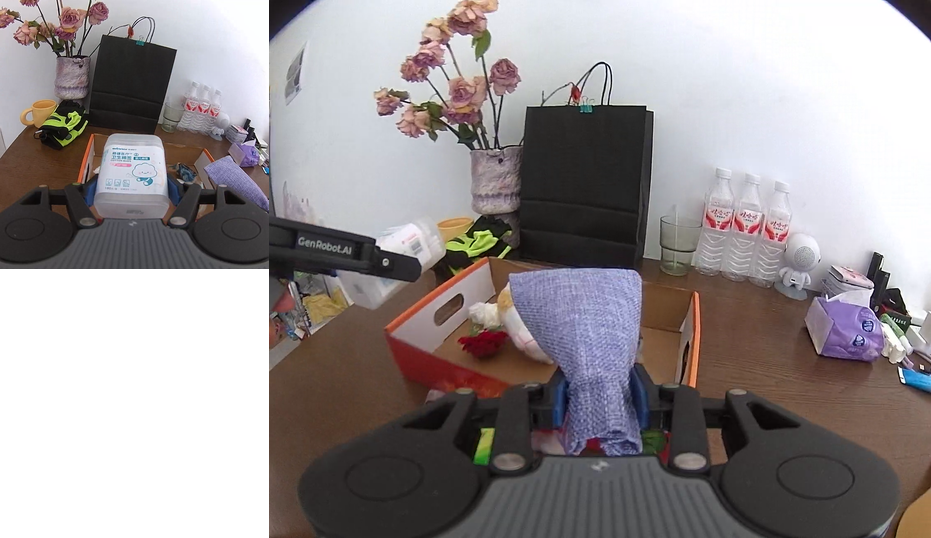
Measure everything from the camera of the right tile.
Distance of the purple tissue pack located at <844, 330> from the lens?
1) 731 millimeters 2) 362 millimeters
2
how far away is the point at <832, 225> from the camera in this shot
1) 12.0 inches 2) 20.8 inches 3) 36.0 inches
2
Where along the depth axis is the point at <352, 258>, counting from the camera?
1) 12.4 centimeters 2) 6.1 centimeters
1
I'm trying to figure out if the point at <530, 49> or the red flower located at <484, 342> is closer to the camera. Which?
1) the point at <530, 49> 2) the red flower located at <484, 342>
2
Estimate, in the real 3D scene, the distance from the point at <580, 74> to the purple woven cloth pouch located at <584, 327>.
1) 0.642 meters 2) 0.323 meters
1
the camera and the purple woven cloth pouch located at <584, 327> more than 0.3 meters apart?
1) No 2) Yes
1
